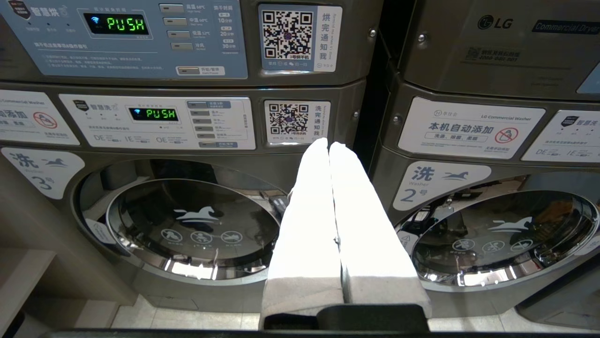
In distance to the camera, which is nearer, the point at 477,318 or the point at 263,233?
the point at 263,233

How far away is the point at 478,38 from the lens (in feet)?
1.24

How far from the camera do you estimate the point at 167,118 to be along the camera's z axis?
47.3cm

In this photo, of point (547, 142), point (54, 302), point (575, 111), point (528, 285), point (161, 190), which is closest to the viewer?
point (575, 111)

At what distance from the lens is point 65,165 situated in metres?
0.57

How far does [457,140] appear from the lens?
1.659ft

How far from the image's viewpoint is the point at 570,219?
70.0cm

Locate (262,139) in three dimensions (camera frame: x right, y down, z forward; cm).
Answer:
(-6.3, -5.5, 51.6)

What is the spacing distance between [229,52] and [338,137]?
0.732 ft

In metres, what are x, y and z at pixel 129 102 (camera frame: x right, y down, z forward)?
(-0.250, -0.103, 0.451)

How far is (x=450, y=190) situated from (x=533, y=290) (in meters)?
0.70

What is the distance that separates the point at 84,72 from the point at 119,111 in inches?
2.74

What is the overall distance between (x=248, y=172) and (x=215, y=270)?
446mm

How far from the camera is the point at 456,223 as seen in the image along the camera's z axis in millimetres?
710

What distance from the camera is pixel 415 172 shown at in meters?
0.57

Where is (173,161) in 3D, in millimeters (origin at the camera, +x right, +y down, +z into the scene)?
(-231, -21, 566)

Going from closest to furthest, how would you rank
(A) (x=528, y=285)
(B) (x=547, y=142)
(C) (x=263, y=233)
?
(B) (x=547, y=142) < (C) (x=263, y=233) < (A) (x=528, y=285)

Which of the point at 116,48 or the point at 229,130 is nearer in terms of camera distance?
the point at 116,48

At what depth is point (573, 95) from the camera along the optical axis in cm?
42.9

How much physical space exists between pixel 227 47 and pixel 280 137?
171 mm

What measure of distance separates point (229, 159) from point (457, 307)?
3.341 feet

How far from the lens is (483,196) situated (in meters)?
0.62
